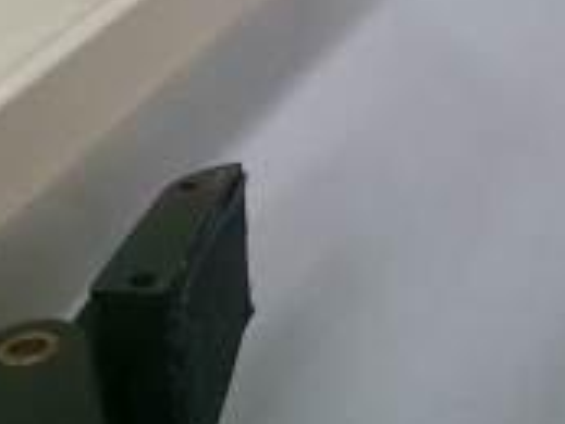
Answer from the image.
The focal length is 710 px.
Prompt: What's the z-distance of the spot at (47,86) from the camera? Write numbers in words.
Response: one hundred thirteen millimetres

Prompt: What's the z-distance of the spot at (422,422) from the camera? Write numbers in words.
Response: one hundred forty-seven millimetres

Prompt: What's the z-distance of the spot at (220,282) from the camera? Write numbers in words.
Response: ninety-three millimetres

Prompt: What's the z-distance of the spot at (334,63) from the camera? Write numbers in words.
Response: one hundred eighty-four millimetres

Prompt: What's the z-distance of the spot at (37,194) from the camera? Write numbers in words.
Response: one hundred forty-nine millimetres

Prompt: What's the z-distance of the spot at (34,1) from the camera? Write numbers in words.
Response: one hundred seventy-five millimetres

